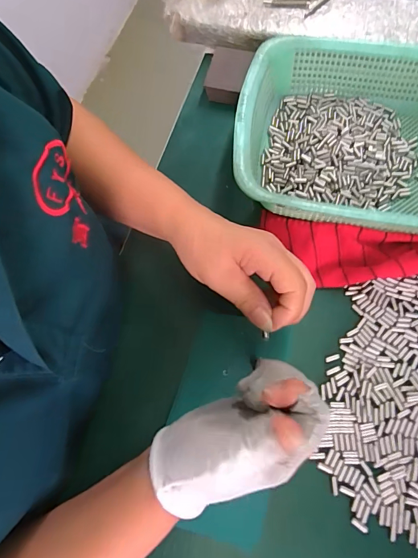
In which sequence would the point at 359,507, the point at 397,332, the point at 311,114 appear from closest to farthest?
the point at 359,507
the point at 397,332
the point at 311,114

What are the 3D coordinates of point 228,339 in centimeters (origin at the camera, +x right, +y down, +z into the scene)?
(2.0, 5.6, 37.8)

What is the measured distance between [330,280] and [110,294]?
0.21 meters

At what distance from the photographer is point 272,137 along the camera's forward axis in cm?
42.4

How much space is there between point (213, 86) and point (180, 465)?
388 mm

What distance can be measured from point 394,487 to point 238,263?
0.761 feet

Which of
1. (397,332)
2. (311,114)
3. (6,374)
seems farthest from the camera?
(311,114)

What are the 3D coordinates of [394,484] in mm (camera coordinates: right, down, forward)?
(158, 170, 336)

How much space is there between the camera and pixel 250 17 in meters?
0.44

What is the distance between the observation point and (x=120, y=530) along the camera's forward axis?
0.27 meters

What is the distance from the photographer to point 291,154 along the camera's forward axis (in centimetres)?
40.4

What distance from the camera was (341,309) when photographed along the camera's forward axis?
380 millimetres

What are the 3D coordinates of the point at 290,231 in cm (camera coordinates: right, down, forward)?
(8.7, -5.2, 39.0)

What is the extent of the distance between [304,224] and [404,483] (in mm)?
241

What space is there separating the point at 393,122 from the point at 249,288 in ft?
0.97

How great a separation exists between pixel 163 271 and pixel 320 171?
0.650 feet

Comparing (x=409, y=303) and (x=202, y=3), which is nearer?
(x=409, y=303)

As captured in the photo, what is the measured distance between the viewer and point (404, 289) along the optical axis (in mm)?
376

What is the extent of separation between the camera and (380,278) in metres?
0.38

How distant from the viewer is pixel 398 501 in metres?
0.33

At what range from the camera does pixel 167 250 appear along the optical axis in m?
0.38

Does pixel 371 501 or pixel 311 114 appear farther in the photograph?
pixel 311 114

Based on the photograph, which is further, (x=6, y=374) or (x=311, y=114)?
(x=311, y=114)
